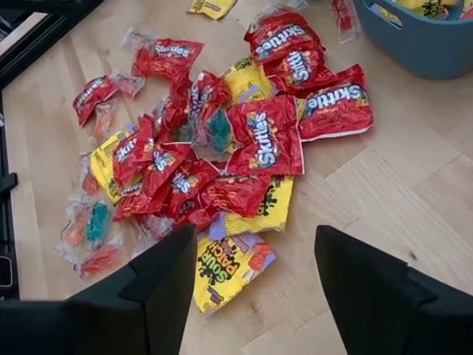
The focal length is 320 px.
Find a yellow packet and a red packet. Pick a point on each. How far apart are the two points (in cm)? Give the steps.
Yellow packet: at (236, 257), depth: about 27.6 cm
Red packet: at (339, 112), depth: about 29.4 cm
Offset across the image: about 16.0 cm
Depth offset = 29.4 - 27.6 = 1.8 cm
Total distance = sqrt(offset across the image^2 + depth offset^2) = sqrt(16.0^2 + 1.8^2) = 16.1 cm
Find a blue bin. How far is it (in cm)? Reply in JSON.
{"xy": [438, 47], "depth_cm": 23.7}
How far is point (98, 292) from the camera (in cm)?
6.1
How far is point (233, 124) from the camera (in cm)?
31.8
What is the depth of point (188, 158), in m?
0.335
